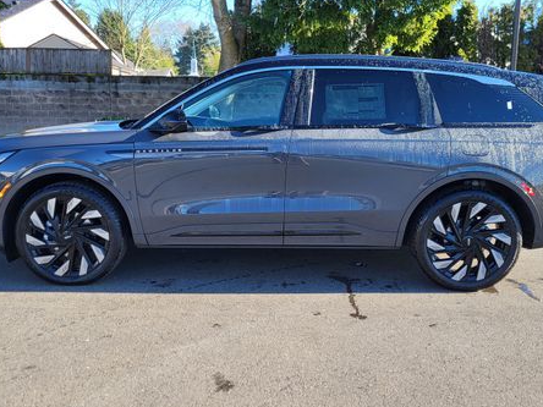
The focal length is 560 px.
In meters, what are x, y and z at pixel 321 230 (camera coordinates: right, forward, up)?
(0.41, 4.62, -0.22)

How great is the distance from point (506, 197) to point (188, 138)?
2714 millimetres

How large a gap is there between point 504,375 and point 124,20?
45033mm

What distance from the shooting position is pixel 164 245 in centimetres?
470

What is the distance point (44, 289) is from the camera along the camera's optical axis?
15.4 ft

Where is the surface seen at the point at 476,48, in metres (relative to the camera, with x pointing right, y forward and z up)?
(6.70, 18.22, 5.08)

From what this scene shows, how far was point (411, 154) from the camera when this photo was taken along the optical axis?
14.8 ft

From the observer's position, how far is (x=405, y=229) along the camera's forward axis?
4.68m

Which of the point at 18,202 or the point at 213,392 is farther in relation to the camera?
the point at 18,202

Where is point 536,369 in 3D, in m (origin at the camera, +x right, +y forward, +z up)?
(1.61, 3.40, -1.01)

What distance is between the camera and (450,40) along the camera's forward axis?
1801 centimetres

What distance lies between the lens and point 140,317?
4125mm

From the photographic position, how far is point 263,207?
4568 millimetres

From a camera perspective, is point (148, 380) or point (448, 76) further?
point (448, 76)

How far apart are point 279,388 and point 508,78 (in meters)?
3.24

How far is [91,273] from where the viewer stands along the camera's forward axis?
471 centimetres

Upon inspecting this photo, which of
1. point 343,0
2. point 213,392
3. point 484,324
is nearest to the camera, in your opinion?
point 213,392

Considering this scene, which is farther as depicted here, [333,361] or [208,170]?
[208,170]

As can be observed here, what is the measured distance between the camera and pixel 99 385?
3.18m

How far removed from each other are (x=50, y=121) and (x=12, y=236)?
15052mm

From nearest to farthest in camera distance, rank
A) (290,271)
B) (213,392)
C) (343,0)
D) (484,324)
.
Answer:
(213,392) < (484,324) < (290,271) < (343,0)

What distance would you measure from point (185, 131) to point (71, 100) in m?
15.3

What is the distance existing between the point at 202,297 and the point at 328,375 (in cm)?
155
